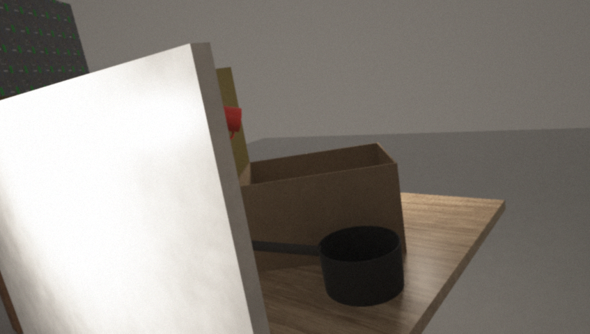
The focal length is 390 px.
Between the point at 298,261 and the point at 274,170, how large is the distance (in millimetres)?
313

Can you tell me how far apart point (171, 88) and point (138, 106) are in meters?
0.064

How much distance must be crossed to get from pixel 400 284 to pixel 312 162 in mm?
473

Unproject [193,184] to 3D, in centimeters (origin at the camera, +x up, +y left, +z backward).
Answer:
(-1.6, 9.3, -36.2)

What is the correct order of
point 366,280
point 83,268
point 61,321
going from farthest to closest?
point 61,321, point 366,280, point 83,268

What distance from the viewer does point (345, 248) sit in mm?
897

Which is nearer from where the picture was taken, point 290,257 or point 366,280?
point 366,280

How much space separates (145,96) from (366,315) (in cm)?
56.3

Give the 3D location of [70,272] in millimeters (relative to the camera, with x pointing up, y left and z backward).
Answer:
(-182, 388, -682)

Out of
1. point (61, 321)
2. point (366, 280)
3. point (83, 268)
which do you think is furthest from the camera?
point (61, 321)

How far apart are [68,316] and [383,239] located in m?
0.660

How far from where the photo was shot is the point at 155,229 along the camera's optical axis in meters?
0.435

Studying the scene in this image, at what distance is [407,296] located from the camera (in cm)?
76.3

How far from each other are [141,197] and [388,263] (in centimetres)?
48.5

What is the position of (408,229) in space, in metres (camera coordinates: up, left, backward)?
(-0.167, -0.303, -1.054)

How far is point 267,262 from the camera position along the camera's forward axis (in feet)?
3.124

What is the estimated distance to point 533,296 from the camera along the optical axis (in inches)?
67.38

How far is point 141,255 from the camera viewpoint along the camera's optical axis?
1.566 ft

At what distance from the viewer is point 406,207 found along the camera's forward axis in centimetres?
120.9

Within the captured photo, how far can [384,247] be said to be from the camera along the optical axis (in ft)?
2.857

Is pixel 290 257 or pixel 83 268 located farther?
pixel 290 257

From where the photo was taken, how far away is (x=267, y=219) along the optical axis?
926mm

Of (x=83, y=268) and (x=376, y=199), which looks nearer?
(x=83, y=268)
